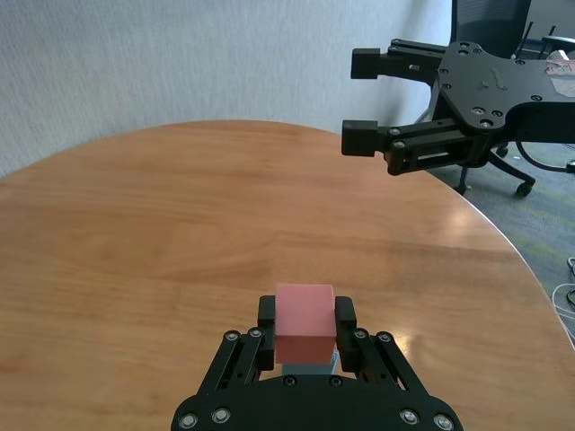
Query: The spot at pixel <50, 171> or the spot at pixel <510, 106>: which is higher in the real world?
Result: the spot at pixel <510, 106>
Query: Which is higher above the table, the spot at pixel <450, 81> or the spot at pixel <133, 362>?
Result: the spot at pixel <450, 81>
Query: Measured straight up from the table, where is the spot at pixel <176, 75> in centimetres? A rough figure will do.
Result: 4 centimetres
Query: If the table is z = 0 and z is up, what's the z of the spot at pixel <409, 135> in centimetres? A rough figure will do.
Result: 16 centimetres
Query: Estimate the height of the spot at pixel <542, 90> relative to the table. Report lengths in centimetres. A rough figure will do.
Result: 18 centimetres
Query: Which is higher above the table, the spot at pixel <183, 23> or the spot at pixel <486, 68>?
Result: the spot at pixel <486, 68>
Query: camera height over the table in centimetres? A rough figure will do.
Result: 25 centimetres
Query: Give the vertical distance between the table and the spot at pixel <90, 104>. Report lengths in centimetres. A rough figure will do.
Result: 4 centimetres
